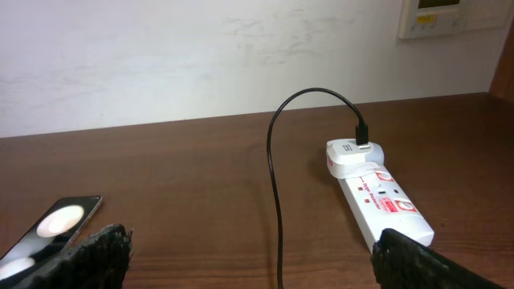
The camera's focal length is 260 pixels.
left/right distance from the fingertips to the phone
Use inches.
Compared with the fingertips, the phone sits off to the side by 10.2 inches left.
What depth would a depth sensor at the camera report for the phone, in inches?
The camera is separated from the phone by 13.3 inches.
